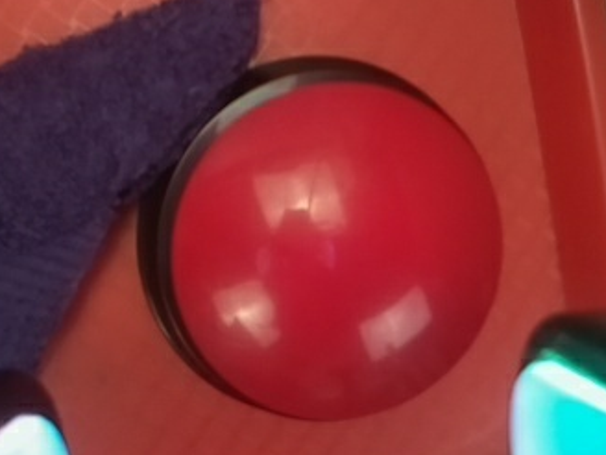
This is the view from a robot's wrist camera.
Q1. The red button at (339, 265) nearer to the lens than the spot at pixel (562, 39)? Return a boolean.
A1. True

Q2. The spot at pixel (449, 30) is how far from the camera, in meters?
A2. I'd estimate 0.162 meters.

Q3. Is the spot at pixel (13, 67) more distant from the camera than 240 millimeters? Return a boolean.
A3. False

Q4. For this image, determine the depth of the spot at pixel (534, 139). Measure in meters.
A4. Approximately 0.169 meters.

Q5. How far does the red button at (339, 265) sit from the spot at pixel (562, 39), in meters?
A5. Looks like 0.086 meters.

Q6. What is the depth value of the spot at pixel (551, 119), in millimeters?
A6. I'd estimate 162 millimeters.

